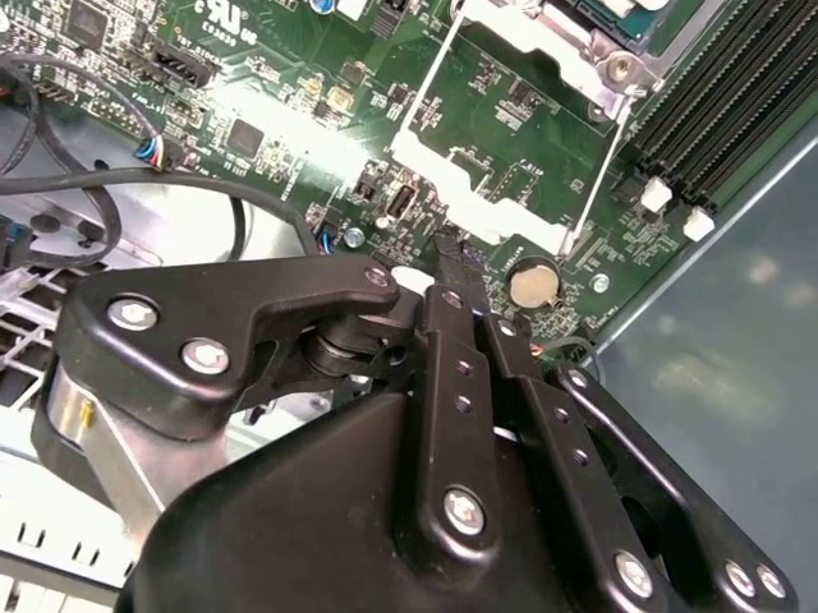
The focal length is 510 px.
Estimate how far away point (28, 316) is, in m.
0.179
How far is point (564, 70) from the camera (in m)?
0.153
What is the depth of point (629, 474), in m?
0.103
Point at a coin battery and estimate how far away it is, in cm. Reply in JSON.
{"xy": [533, 285], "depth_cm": 20.2}
